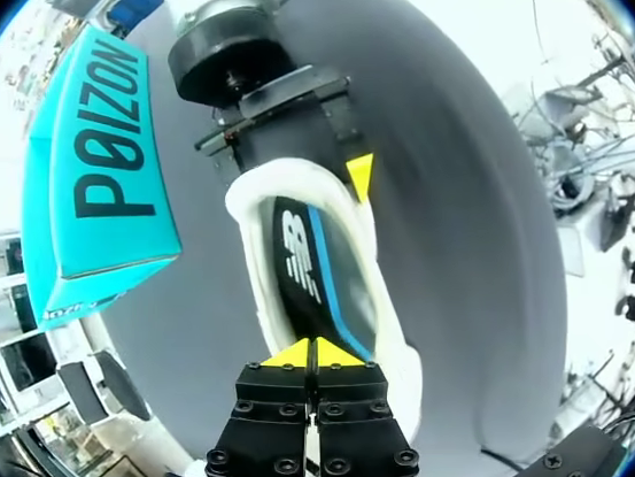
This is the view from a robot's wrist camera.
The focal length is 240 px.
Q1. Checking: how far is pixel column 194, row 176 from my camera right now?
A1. Looking through the camera, pixel column 194, row 176 is about 0.246 m away.

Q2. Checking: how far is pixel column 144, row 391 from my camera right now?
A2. Looking through the camera, pixel column 144, row 391 is about 0.306 m away.

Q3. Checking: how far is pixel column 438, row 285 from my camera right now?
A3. Looking through the camera, pixel column 438, row 285 is about 0.201 m away.

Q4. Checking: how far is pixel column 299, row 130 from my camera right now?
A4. Looking through the camera, pixel column 299, row 130 is about 0.218 m away.

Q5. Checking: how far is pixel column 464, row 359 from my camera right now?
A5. Looking through the camera, pixel column 464, row 359 is about 0.197 m away.

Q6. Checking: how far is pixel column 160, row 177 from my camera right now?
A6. Looking through the camera, pixel column 160, row 177 is about 0.253 m away.

